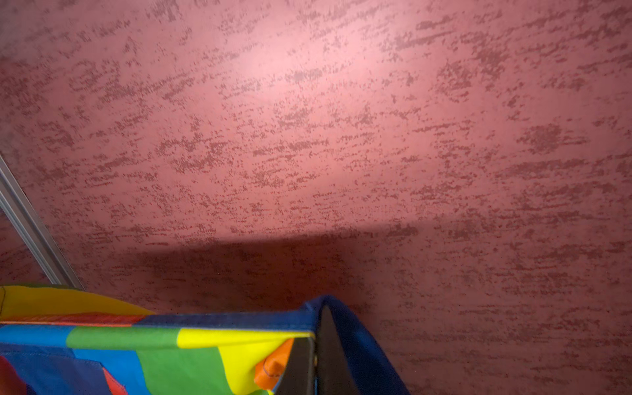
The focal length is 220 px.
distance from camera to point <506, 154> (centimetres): 26.5
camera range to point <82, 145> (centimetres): 41.5
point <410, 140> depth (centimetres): 28.1
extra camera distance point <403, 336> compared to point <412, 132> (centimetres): 12.0
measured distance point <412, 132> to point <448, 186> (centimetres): 8.3
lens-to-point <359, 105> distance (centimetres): 27.9
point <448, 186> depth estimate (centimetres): 29.0
